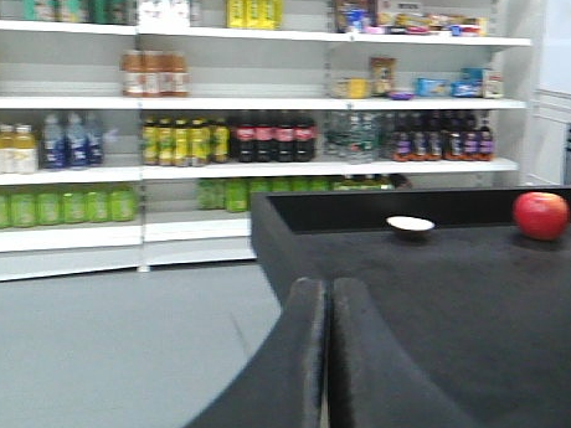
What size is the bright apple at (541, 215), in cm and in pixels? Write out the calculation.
Actual size ≈ 8.3 cm
Edges: (541, 192), (541, 238)
Size in the image = 238 - 192 = 46 px
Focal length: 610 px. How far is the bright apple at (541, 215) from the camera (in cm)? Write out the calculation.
Depth = focal length × actual size / size in the image = 610 × 8.3 / 46 = 110.1 cm
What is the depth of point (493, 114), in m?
3.18
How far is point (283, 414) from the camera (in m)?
0.07
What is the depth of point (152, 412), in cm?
165.0
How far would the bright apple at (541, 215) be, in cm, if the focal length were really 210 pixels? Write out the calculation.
Depth = focal length × actual size / size in the image = 210 × 8.3 / 46 = 37.9 cm
